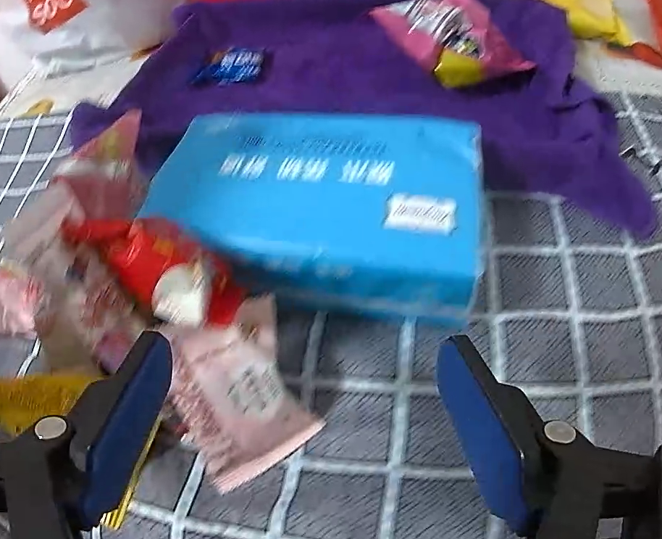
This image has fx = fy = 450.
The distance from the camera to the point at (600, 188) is 8.5 in.
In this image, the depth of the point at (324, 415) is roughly 7.5 in.
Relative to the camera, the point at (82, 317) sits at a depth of 5.8 in.
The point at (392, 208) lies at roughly 7.0 in from the camera.
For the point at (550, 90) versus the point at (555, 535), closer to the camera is the point at (555, 535).
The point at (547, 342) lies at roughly 7.6 in from the camera.
